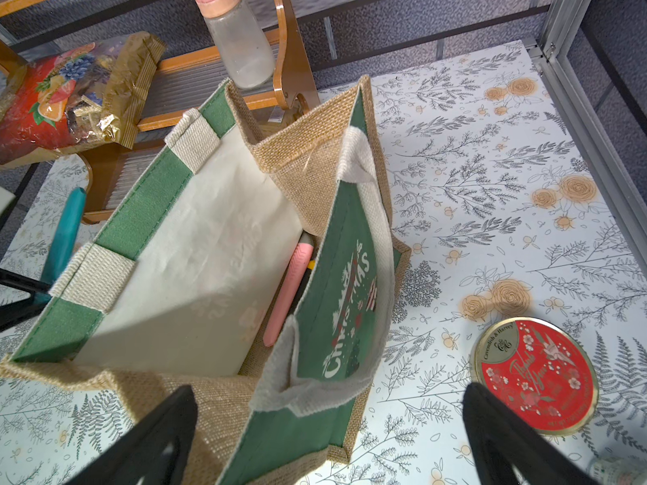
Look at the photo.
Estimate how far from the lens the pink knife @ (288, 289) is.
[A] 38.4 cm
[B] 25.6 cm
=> A
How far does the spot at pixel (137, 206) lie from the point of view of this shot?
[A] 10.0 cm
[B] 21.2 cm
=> B
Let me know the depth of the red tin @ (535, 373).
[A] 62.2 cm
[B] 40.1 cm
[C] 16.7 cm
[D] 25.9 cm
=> D
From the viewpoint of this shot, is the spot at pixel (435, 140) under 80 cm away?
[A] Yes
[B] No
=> A
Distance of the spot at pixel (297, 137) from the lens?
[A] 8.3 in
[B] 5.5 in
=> A
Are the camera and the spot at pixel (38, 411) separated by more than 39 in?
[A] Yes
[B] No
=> B
